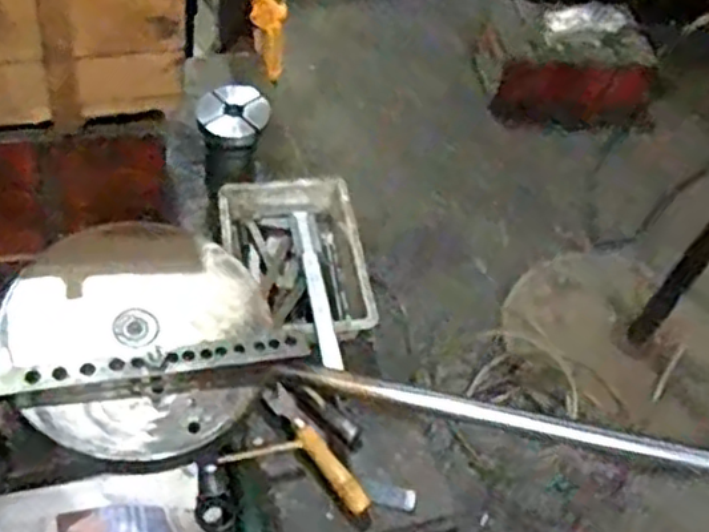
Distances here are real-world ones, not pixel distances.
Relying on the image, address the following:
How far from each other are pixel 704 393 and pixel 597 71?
2.701ft

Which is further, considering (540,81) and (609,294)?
(540,81)

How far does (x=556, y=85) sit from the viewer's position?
2.175 meters

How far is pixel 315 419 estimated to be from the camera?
716 millimetres

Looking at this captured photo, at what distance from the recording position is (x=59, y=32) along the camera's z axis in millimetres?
572

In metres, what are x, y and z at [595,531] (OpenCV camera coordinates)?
(0.385, 0.433, 1.507)

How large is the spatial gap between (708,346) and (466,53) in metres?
0.956

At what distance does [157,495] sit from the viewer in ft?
2.087

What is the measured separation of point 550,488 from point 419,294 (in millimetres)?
495

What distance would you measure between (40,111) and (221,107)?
22.2 cm

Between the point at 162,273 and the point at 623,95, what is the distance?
177.1 cm

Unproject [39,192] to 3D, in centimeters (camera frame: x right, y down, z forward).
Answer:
(-27.5, -6.4, 70.0)

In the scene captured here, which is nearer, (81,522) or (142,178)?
(81,522)

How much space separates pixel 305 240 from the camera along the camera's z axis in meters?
0.804

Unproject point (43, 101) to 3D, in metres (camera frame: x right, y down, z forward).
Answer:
(-0.243, -0.128, 0.623)

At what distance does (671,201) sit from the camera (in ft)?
5.972

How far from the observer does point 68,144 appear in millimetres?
658

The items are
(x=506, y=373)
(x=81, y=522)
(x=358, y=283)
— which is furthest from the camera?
(x=506, y=373)

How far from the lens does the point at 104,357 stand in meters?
0.556

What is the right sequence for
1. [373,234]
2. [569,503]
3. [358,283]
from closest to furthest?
[358,283], [569,503], [373,234]

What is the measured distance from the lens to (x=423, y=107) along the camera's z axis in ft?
6.994

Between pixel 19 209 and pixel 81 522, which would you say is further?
pixel 19 209

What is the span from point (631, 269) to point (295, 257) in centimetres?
120.5
